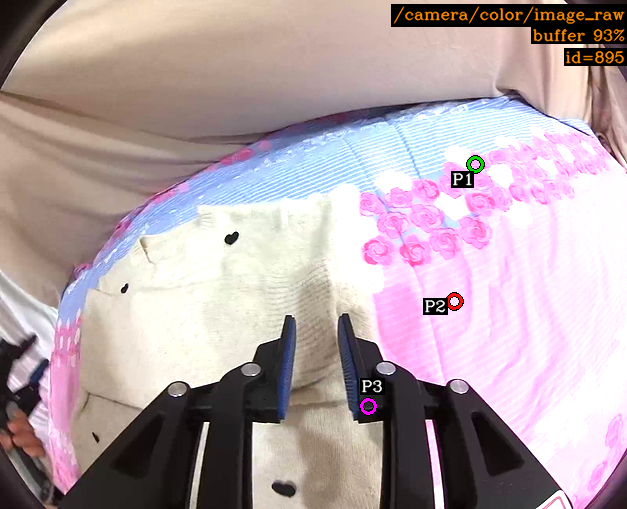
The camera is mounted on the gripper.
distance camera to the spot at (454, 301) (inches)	6.7
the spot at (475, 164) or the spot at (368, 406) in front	spot at (368, 406)
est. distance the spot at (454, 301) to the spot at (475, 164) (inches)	6.9
